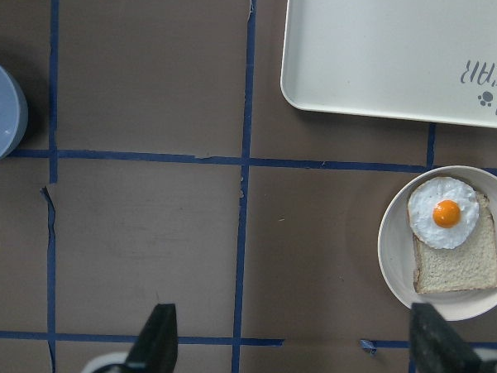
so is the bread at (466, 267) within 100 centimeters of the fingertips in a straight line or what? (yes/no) Yes
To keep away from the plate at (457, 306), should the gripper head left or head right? Left
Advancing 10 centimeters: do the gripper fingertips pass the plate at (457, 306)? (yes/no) No
